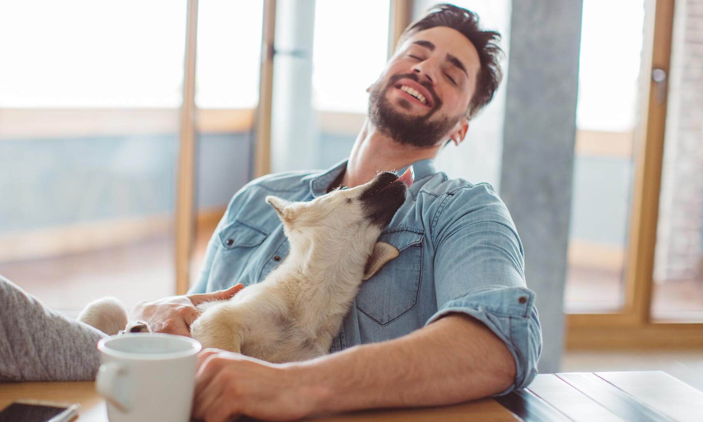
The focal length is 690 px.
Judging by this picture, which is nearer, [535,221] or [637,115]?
[535,221]

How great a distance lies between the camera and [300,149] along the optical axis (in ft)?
10.8

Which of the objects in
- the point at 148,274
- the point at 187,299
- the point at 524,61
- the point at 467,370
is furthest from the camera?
the point at 148,274

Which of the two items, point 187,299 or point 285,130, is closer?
point 187,299

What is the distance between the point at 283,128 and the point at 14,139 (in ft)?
3.98

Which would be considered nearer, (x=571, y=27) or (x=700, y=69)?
(x=571, y=27)

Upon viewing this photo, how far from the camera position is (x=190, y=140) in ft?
10.3

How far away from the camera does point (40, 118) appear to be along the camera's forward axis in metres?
3.11

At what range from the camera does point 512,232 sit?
122 centimetres

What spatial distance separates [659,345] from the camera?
145 inches

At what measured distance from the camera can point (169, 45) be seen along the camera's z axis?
3130 mm

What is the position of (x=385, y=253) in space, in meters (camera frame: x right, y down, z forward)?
(0.07, 0.09, 1.40)

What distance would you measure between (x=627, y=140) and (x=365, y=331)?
2696 mm

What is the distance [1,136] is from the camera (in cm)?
304

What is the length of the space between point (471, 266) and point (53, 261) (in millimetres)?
2664

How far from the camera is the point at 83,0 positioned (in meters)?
3.06

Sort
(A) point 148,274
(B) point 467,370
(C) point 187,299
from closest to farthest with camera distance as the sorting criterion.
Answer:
(B) point 467,370 < (C) point 187,299 < (A) point 148,274

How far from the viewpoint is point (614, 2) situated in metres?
3.39

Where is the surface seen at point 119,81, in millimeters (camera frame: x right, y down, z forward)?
(-1075, -600, 3183)

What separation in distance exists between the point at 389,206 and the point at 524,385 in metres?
0.58

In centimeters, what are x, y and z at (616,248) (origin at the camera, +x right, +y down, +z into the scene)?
(139, 20, 366)

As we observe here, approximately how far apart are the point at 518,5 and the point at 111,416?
2.42 m

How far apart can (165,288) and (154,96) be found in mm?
905
